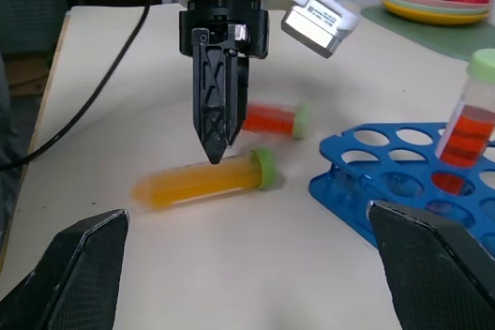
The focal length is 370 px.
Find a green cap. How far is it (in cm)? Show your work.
Position in the image: (262, 155)
Opposite edges: (261, 148), (269, 186)
Span in pixels = √((269 - 261)² + (186 - 148)²) = 39 px
Real span ≈ 3.1 cm
Distance from the camera = focal length · real span / span in pixels = 370 · 3.1 / 39 = 29.4 cm
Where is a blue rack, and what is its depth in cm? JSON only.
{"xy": [396, 171], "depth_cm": 25.5}
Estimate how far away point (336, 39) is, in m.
0.232
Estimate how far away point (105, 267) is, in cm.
8.0
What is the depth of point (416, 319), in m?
0.077
